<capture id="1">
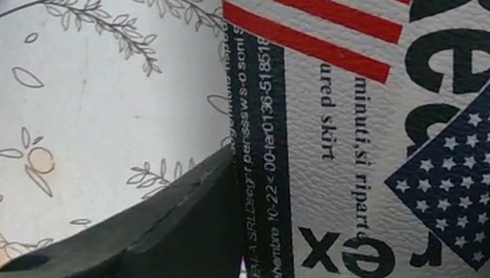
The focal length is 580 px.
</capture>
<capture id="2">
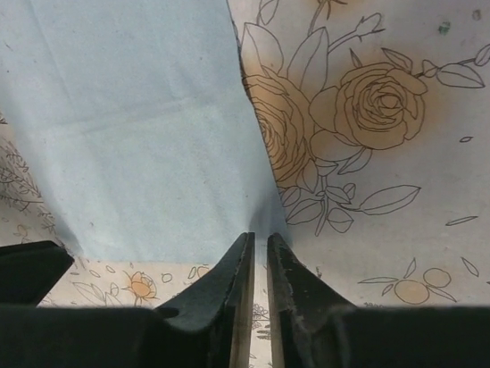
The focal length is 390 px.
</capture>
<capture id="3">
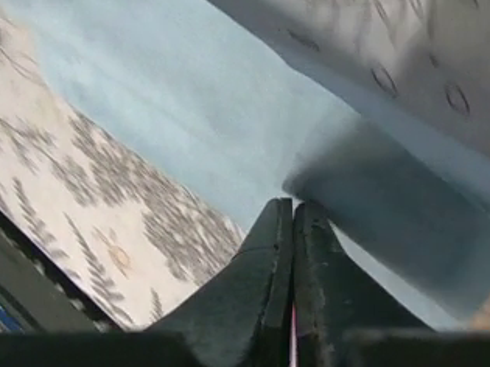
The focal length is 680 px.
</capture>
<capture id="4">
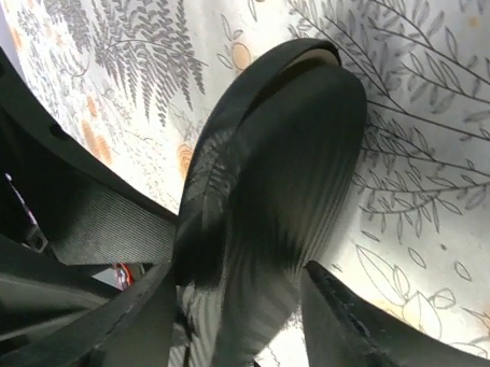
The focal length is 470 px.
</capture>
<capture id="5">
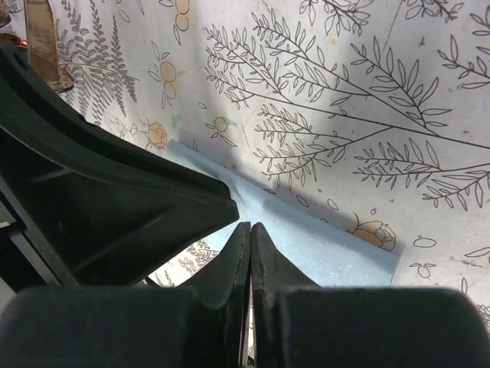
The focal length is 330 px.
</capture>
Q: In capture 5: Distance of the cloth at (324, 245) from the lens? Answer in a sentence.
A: The distance from the camera to the cloth at (324, 245) is 15.6 cm.
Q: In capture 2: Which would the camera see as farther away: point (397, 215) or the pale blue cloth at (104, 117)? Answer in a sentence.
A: Between point (397, 215) and the pale blue cloth at (104, 117), the object deeper in the scene is the pale blue cloth at (104, 117).
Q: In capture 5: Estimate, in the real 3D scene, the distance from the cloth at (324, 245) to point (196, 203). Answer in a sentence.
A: A straight line from the cloth at (324, 245) to point (196, 203) would be 6.4 cm long.
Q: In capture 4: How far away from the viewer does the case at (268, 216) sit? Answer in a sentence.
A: Looking through the camera, the case at (268, 216) is about 12.9 cm away.
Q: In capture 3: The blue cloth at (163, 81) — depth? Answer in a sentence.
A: The blue cloth at (163, 81) is at a depth of 16.4 cm.
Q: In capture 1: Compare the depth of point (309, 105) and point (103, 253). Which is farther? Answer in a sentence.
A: Of point (309, 105) and point (103, 253), the more remote from the camera is point (309, 105).
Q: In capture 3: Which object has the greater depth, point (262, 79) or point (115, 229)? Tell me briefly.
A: For point (262, 79) versus point (115, 229), the deeper object is point (115, 229).
